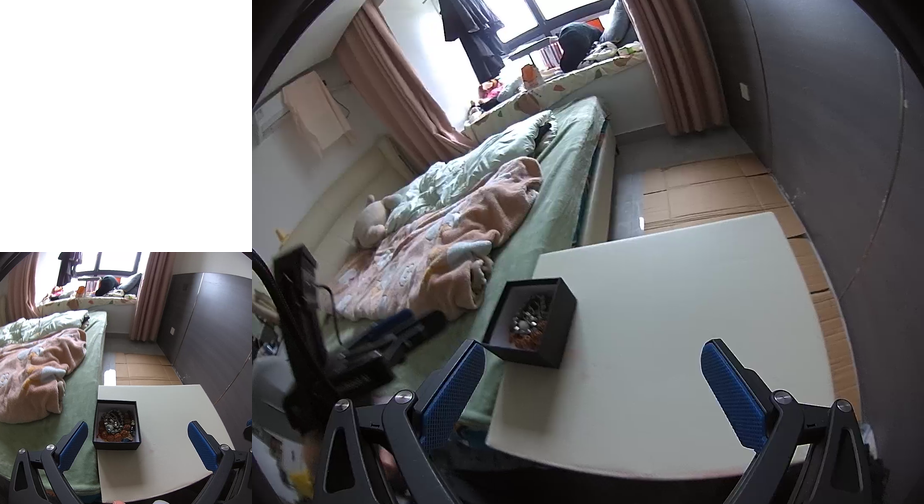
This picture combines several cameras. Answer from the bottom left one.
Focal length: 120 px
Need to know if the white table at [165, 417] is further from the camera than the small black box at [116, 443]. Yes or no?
Yes
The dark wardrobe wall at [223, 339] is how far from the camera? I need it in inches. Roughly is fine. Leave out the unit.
24
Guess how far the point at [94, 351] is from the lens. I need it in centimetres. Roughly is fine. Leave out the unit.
61
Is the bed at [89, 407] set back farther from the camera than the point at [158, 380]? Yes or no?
No
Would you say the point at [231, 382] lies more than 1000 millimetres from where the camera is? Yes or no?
No
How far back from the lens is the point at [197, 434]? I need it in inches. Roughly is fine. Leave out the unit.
3
